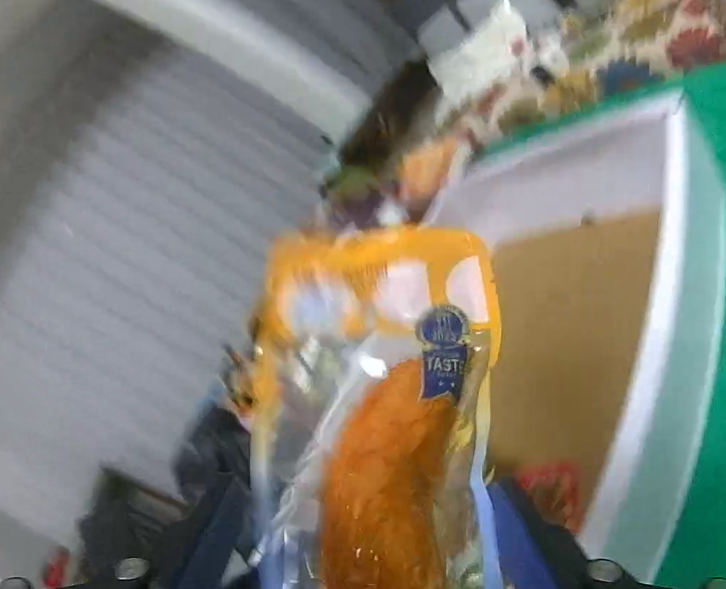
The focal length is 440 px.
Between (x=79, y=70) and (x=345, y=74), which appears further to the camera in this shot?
(x=79, y=70)

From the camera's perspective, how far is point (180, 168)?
2918mm

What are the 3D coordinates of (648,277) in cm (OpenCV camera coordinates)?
(24.0, -2.4, 31.5)

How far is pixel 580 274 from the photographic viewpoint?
38.8 centimetres

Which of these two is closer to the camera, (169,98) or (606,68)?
(606,68)

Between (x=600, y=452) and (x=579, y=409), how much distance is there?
0.148ft

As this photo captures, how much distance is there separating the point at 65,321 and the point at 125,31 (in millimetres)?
2263

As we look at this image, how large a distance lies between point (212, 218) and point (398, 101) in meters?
1.863

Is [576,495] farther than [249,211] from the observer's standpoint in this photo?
No

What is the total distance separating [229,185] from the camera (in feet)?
10.102

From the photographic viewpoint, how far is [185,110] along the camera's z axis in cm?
289.2

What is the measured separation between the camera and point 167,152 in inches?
112.84

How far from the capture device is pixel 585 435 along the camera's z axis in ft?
0.938

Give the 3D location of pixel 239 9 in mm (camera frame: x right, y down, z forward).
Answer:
(-512, -1259, 1552)

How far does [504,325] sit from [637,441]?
282 millimetres

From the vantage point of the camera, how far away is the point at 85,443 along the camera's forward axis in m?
2.616

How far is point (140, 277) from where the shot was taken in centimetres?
280.9
